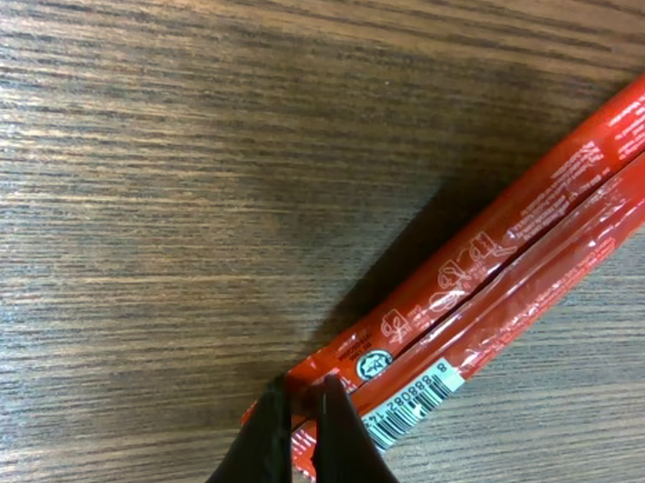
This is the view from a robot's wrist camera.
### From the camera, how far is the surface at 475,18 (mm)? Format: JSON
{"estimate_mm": 90}

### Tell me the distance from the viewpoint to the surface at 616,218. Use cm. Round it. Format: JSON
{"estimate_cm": 9}

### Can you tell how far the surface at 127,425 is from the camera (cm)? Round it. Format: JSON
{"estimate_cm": 9}

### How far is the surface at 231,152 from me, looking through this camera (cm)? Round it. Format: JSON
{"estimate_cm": 8}

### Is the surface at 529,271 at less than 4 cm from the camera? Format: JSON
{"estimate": false}

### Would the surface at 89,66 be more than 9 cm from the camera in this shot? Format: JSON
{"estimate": false}

